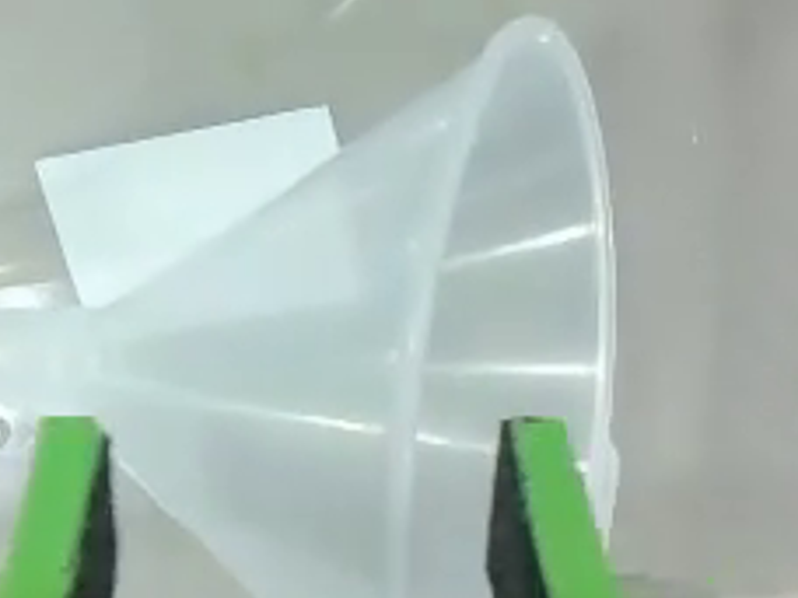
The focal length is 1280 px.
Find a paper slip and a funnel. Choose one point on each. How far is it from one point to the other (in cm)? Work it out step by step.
Paper slip: at (194, 183), depth ≈ 21.2 cm
Funnel: at (369, 278), depth ≈ 21.2 cm
Gap in the image plane ≈ 3.3 cm
Depth gap = 21.2 - 21.2 = 0.0 cm
Distance = √(gap in the image plane² + depth gap²) = √(3.3² + 0.0²) = 3.3 cm
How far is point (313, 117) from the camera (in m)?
0.20
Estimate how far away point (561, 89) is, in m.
0.20
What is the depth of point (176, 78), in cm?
20.5
